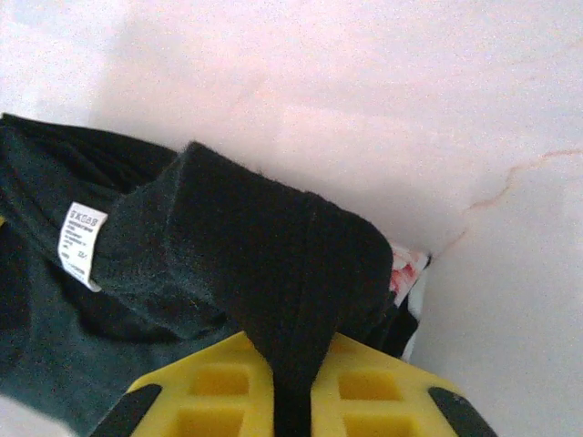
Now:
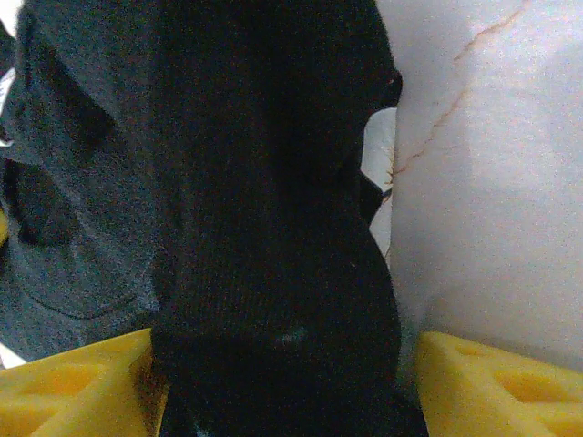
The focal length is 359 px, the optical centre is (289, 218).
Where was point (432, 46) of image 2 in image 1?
[448, 201]
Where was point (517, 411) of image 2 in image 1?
on the gripper
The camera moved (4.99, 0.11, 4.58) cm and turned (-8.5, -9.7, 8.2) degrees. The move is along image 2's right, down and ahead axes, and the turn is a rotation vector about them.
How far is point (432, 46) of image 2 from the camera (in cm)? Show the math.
Match in image 1: (448, 201)
Lens distortion: small
With the camera's turn undone = (448, 201) rotated by (8.5, 9.7, -8.2) degrees = (524, 112)
Shift in x = 524 - 432 = 92 px
Pixels from centre = 524 - 289 = 235 px
Depth = (focal length * move right - pixels from centre * move ahead) / shift = (359 * 4.99 - 235 * 4.58) / 92 = (1791.41 - 1076.3) / 92 = 715.11 / 92 = 7.8 cm
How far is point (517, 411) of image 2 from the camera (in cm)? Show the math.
Match in image 1: it moves with the camera, so can't triangulate
Depth by eye ~ 5.7 cm
